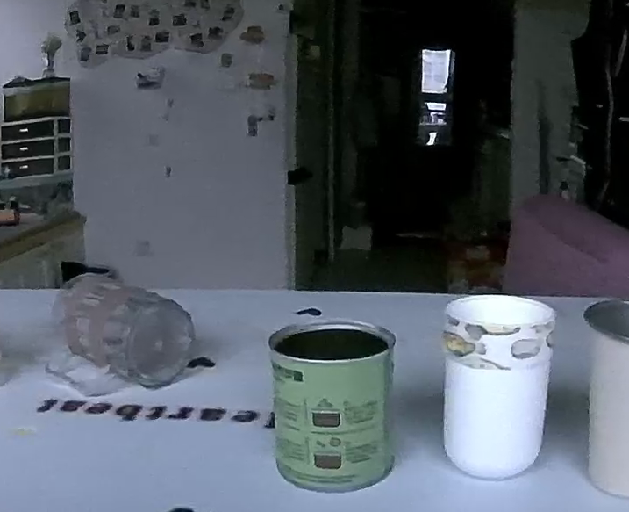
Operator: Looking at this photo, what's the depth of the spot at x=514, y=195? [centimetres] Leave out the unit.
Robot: 300
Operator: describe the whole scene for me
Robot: A white tabletop with some dark printed lettering holds several containers, including a clear one lying on its side and a few standing upright. Behind it is a dim room with a pale wall that has small pictures or stickers on it, a dark doorway and something pink on the right.
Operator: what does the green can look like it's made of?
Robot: It looks like metal with a printed green label.
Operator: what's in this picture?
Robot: A few cups and cans on a white table in a dimly lit room.
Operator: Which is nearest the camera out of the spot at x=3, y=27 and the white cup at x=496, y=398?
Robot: white cup at x=496, y=398
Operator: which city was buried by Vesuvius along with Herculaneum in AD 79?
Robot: Pompeii
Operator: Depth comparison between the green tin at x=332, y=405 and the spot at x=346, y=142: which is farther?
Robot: spot at x=346, y=142
